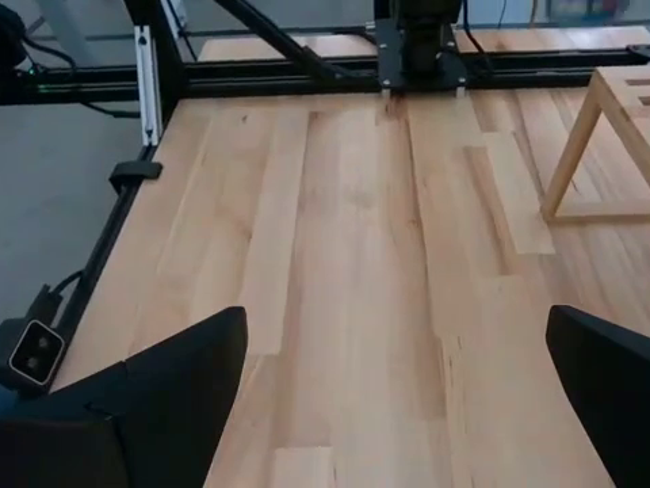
- distance camera the point at (121, 172)
- Approx. 55.8 cm
- Find the depth of the point at (145, 292).
- Approx. 44.9 cm
- Next: the point at (207, 404) or the point at (54, 221), which is closer to the camera?
- The point at (207, 404)
- I'm trying to figure out if the point at (461, 317) or the point at (634, 446) is closer to the camera. Which?
- The point at (634, 446)
- depth of the point at (474, 446)
- Approx. 32.5 cm
- How far is the point at (474, 446) from the point at (121, 172)?
- Approx. 49.5 cm
- Judging from the image, how far is the point at (461, 317) from the point at (634, 446)?
- Approx. 33.2 cm
- If I drew a straight line from the point at (145, 292) to the point at (54, 221), how long would it be?
- Approx. 158.8 cm
